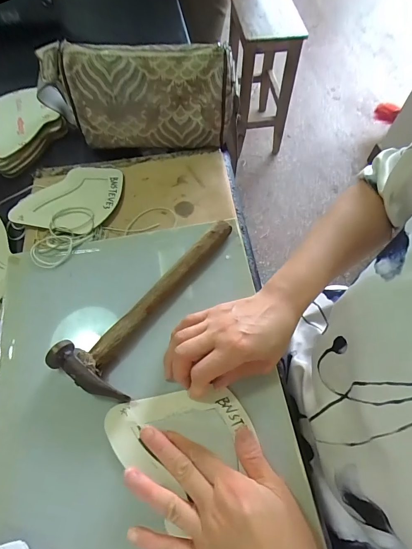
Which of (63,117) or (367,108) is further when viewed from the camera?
(367,108)

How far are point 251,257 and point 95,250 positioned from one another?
0.204 metres

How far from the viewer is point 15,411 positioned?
325 millimetres

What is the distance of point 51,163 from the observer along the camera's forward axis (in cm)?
54.7

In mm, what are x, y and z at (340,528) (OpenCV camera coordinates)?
(139, 261, 328)

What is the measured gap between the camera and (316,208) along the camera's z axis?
1.456 metres

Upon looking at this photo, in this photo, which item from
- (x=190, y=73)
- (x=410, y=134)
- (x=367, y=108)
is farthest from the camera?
(x=367, y=108)

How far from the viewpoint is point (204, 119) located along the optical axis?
1.559ft

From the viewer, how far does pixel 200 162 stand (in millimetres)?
499

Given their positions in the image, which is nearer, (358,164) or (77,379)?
(77,379)

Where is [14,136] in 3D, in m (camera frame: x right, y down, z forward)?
(-0.304, -0.219, 0.517)

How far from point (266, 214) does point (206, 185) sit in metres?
0.989

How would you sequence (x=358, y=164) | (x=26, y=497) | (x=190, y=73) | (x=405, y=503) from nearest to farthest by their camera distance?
(x=405, y=503) → (x=26, y=497) → (x=190, y=73) → (x=358, y=164)

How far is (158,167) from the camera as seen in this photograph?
0.499 metres

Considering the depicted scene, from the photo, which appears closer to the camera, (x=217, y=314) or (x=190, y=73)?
(x=217, y=314)

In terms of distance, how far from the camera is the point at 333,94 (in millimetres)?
1923

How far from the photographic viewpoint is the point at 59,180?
19.30 inches

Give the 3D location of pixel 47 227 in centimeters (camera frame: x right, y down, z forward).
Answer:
(-21.3, -6.3, 43.7)

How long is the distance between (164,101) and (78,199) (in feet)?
0.602

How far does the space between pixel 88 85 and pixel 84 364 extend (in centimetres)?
37.3

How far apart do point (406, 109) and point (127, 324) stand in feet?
4.514

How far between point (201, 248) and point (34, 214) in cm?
24.8

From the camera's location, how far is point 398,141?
1.292 metres
